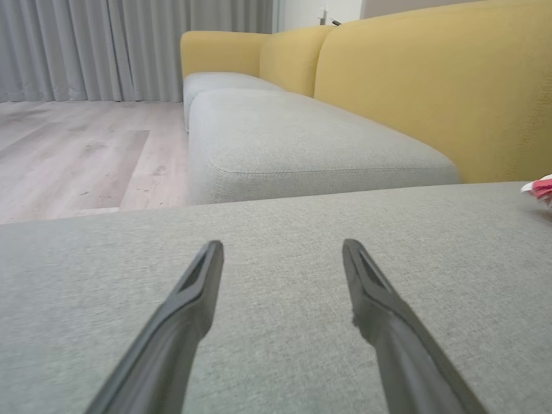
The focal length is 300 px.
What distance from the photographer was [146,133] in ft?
6.67

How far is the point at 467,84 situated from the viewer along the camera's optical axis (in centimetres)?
69.0

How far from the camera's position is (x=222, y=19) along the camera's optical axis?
3.17 meters

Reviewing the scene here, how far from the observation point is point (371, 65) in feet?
3.48

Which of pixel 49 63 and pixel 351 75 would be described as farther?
pixel 49 63

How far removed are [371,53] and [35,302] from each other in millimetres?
1164

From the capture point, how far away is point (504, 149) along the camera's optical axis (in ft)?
2.02

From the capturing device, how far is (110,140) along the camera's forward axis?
1847 mm

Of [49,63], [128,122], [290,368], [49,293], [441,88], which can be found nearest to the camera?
[290,368]

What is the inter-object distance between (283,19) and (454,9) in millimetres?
2505

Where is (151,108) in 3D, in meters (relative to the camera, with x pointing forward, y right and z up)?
(2.916, -1.186, 0.938)

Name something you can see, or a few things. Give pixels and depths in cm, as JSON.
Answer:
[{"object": "yellow backrest", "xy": [471, 83], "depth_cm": 67.8}]

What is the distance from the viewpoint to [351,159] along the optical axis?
59.0cm

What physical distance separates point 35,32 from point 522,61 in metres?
3.75

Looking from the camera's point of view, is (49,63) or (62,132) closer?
(62,132)

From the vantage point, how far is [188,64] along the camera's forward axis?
2686mm

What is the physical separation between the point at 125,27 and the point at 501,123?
3422 millimetres

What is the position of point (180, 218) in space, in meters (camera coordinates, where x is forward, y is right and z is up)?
(0.338, -0.107, -0.013)
